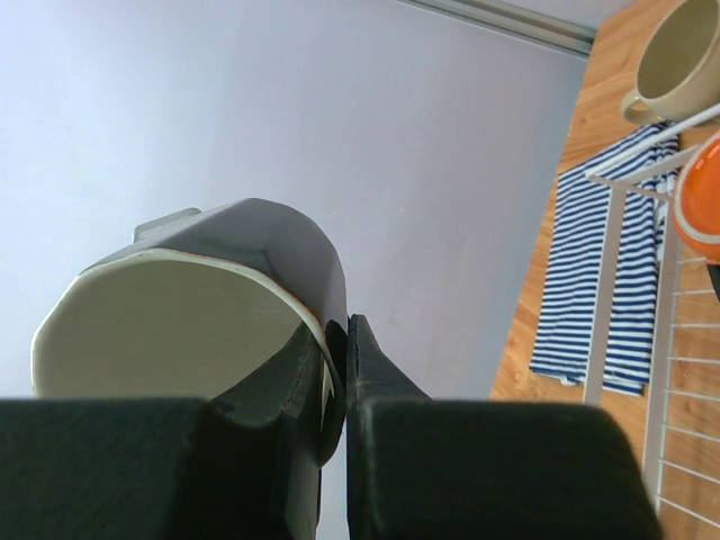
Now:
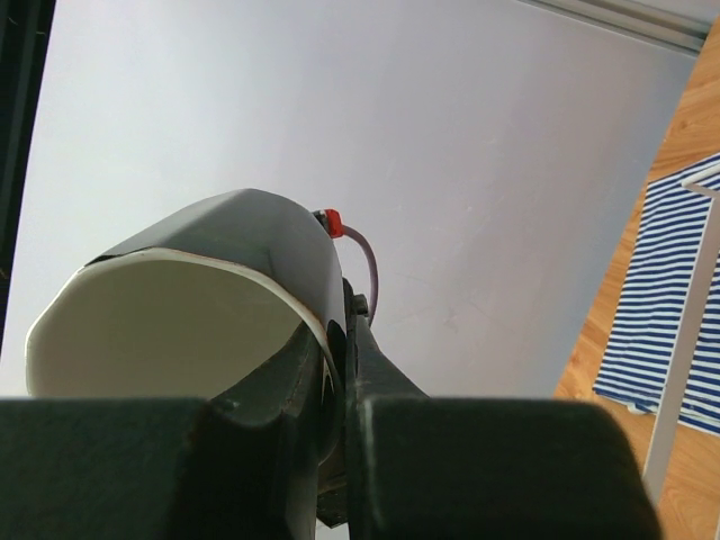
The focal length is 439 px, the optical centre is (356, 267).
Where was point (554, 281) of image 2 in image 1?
[485, 272]
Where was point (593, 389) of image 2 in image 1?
[530, 368]
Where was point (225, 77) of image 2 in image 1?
[143, 92]
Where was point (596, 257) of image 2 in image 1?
[521, 245]
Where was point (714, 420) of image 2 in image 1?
[632, 382]
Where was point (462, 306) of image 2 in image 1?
[404, 304]
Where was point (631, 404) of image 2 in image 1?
[564, 377]
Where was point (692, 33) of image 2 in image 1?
[581, 38]
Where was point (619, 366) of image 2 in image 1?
[550, 344]
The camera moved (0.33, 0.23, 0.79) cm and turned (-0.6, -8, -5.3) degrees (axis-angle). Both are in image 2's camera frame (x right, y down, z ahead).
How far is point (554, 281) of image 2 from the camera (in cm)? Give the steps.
Same point in image 1: (485, 272)
Lens distortion: small
Without the rotation = (485, 272) rotated by (0.6, 8, 5.3) degrees = (554, 283)
Disparity in y = 283 − 281 = 2 px, too small to triangulate
Depth ≈ 69.7 cm
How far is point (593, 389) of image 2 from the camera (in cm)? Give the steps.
Same point in image 1: (530, 368)
Lens distortion: small
Without the rotation = (530, 368) rotated by (0.6, 8, 5.3) degrees = (594, 389)
Disparity in x = 594 − 593 = 1 px, too small to triangulate
Depth ≈ 55.3 cm
